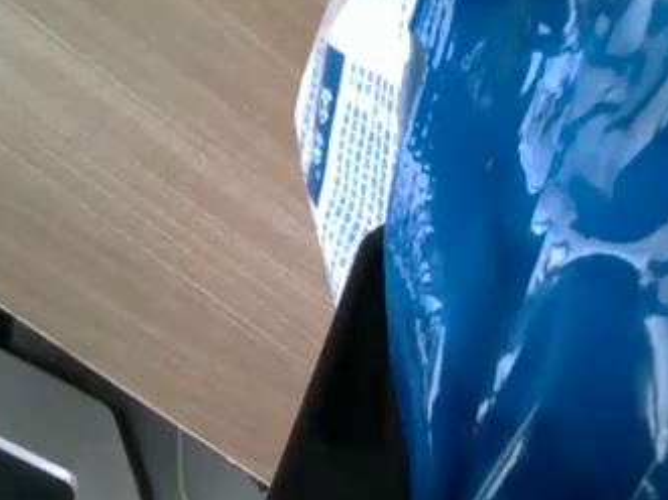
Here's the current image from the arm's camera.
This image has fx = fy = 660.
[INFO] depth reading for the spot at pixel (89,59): 38.7 cm.
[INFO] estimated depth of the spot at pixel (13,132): 37.0 cm.
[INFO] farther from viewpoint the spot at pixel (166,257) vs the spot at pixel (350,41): The spot at pixel (166,257).
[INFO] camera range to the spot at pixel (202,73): 39.6 cm.
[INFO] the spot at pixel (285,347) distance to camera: 36.5 cm.
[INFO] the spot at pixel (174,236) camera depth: 37.0 cm.
